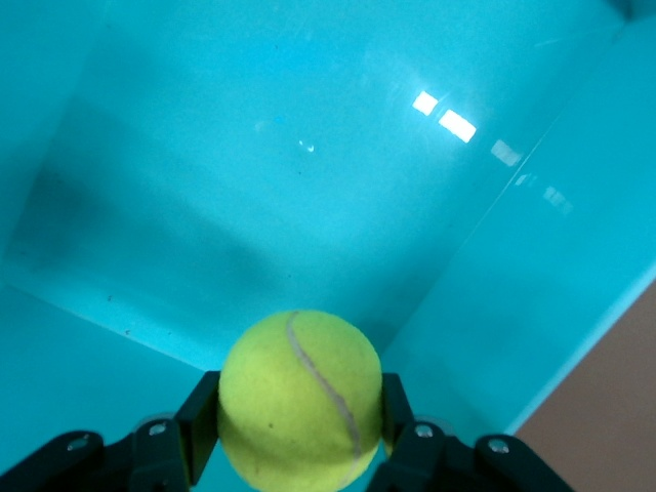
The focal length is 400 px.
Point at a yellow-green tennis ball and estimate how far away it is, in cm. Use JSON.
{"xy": [301, 383], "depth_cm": 13.0}
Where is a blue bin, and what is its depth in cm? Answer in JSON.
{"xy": [426, 171], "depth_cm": 21.9}
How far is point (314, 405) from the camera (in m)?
0.13
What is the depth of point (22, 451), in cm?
15.9
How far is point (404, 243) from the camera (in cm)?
23.2
